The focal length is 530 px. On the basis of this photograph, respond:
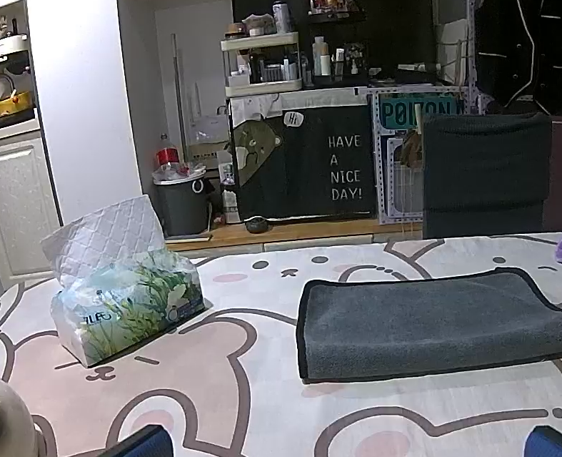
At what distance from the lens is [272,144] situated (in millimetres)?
2303

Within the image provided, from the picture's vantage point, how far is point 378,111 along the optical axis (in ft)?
7.110

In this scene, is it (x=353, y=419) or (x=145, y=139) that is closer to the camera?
(x=353, y=419)

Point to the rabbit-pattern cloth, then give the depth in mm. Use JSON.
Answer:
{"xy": [279, 428], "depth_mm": 440}

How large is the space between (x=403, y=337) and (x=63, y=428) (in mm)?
357

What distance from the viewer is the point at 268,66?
2243 mm

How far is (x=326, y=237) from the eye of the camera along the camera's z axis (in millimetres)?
2311

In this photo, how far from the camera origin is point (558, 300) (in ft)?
1.918

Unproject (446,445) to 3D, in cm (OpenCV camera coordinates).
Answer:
(13.3, 17.4, 39.2)

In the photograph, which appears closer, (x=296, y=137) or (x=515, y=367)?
(x=515, y=367)

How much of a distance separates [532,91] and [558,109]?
0.491 ft

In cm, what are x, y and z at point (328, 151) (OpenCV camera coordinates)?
(19.8, -33.2, 229.4)

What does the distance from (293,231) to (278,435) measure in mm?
1945

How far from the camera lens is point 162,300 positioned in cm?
61.2

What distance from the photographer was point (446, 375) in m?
0.480

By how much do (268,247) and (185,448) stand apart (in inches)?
75.04

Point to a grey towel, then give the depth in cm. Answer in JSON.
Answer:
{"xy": [440, 325], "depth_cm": 54.6}

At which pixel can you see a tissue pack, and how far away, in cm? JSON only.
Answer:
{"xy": [126, 300], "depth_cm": 58.0}

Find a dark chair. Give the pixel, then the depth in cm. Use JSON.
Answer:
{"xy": [486, 174], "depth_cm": 135.9}

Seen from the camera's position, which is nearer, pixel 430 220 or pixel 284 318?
pixel 284 318

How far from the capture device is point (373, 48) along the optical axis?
243.7cm
